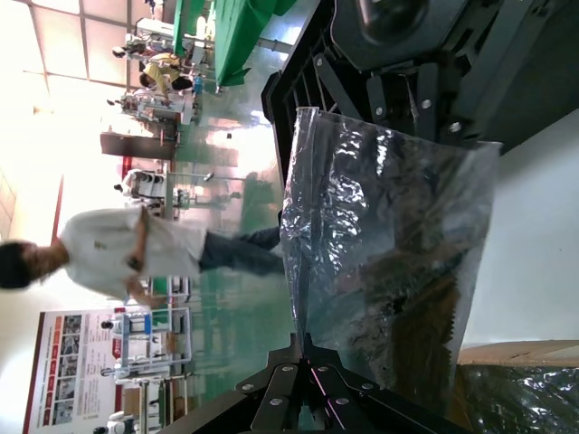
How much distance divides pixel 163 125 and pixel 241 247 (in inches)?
222.48

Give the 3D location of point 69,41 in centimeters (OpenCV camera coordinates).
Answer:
(-378.4, -302.7, 609.7)

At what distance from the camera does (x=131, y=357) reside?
19.625 ft

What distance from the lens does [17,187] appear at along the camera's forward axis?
6613 mm

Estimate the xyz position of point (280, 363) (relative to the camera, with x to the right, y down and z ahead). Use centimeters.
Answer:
(-0.3, 5.9, 14.1)

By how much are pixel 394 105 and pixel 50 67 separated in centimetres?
800.9

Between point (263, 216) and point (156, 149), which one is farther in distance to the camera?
point (156, 149)

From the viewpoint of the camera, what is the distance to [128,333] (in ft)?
19.719

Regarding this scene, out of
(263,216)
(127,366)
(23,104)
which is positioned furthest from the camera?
(23,104)

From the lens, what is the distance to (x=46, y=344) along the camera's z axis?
5988 mm

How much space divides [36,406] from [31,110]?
17.265 ft

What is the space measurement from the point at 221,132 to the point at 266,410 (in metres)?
4.965

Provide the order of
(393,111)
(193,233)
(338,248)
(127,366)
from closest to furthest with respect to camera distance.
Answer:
(338,248), (393,111), (193,233), (127,366)

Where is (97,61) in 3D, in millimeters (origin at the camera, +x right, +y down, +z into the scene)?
(-3527, -2851, 6530)

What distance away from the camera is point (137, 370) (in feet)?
19.244

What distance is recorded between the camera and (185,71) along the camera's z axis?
222.69 inches

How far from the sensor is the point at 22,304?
6184mm

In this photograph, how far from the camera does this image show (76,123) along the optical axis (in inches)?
278.74

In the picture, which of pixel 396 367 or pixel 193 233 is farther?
pixel 193 233

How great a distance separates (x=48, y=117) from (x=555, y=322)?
8.453 m

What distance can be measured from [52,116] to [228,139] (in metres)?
4.711

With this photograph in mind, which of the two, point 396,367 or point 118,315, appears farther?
point 118,315

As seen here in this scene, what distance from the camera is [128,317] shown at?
6.067m
